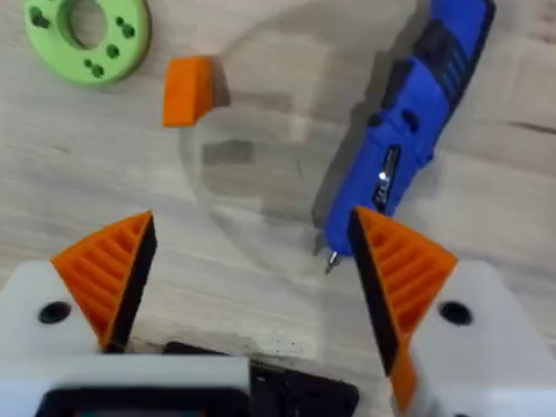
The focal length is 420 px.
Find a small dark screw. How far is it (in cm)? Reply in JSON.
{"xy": [56, 312], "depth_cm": 11.9}
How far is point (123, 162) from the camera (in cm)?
36.4
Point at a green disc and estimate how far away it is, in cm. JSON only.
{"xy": [96, 65], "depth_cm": 32.0}
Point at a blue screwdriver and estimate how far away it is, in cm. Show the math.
Position in the image: (429, 75)
Edges: (370, 118), (434, 148)
Apparent size = sqrt((434 - 370)^2 + (148 - 118)^2) = 71 px
Actual size: about 5.0 cm
Depth = focal length * actual size / apparent size = 420 * 5.0 / 71 = 29.6 cm
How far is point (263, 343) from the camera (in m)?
0.416
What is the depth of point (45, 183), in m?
0.376
